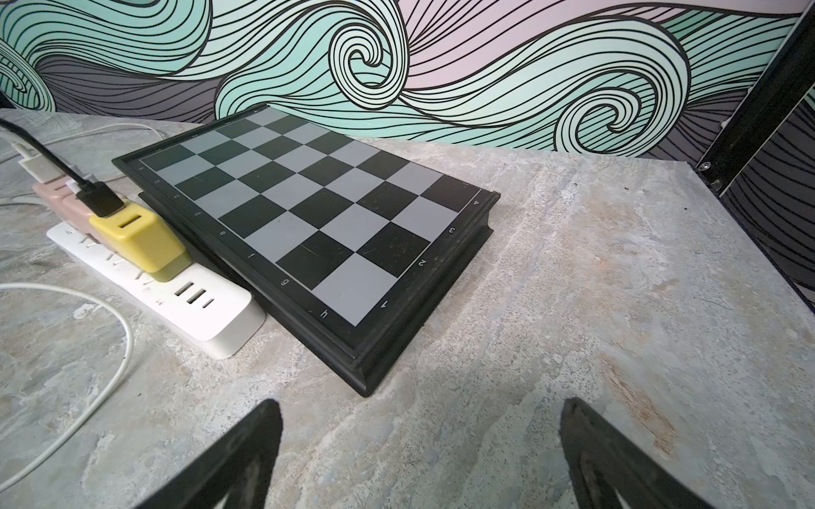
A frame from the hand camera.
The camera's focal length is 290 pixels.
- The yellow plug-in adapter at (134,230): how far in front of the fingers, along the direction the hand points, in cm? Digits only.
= 10.9
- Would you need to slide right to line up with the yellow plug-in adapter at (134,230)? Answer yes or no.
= no
